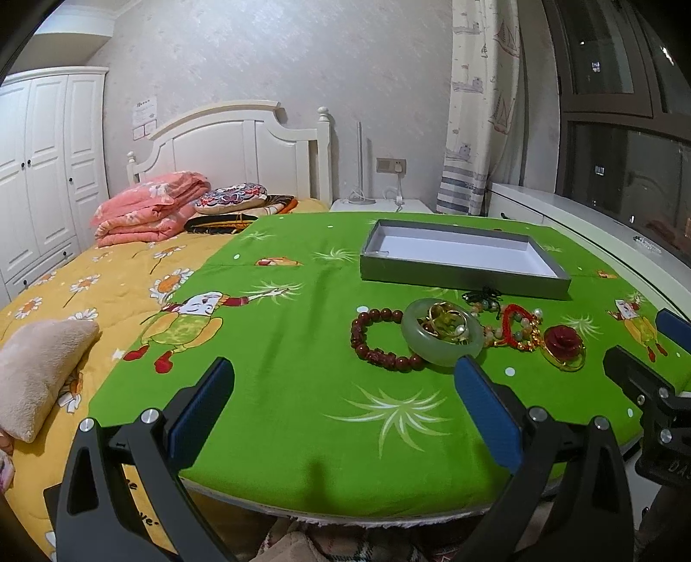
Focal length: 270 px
The spot at pixel (216, 368) is less than 20 cm from camera, true? Yes or no?
Answer: yes
Tell me the distance from the camera to the spot at pixel (509, 227).
Answer: 55.2 cm
So which is further, the spot at pixel (370, 142) or the spot at pixel (517, 250)?
Answer: the spot at pixel (370, 142)
Between the spot at pixel (551, 174) and the spot at pixel (396, 509), which is nearer the lens?
Answer: the spot at pixel (396, 509)
Checking: how far is the spot at pixel (494, 363) from my camera right now?
Answer: 20.3 cm
Not the pixel distance, the real one: how far is the spot at pixel (396, 509) from the spot at pixel (216, 368)?
Answer: 12.8 cm
